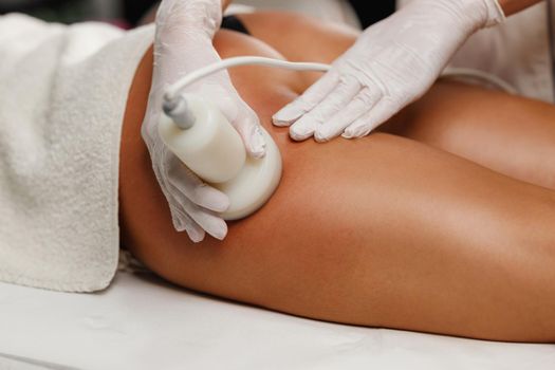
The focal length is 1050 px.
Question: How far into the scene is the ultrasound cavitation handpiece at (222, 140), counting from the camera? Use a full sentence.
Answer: The distance between the camera and the ultrasound cavitation handpiece at (222, 140) comes out to 109.4 cm.

